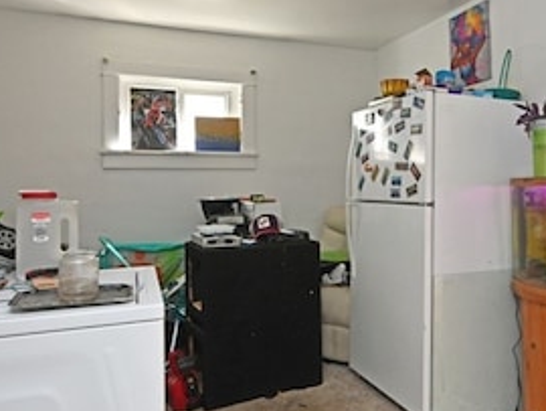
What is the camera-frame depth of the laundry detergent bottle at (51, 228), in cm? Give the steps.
Edge pixels: (24, 189), (24, 278)
Actual size across the line of sight ≈ 29.5 cm
Size in pixels = 278 − 189 = 89 px
Focal length ≈ 520 px
Distance = focal length × actual size / size in pixels = 520 × 29.5 / 89 = 172.4 cm
